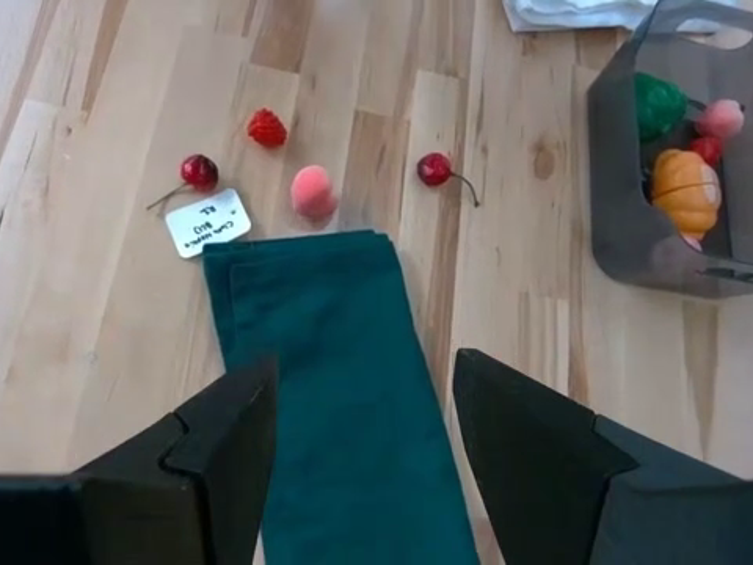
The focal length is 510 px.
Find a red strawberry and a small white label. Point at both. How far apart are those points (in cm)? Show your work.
Red strawberry: pixel (267, 127), depth ≈ 34.5 cm
Small white label: pixel (209, 223), depth ≈ 33.5 cm
Gap in the image plane ≈ 7.6 cm
Depth gap = 34.5 − 33.5 = 1.0 cm
Total distance = √(gap in the image plane² + depth gap²) = √(7.6² + 1.0²) = 7.7 cm
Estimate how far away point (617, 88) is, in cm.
37.7
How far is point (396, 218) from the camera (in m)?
0.362
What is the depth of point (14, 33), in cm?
35.0
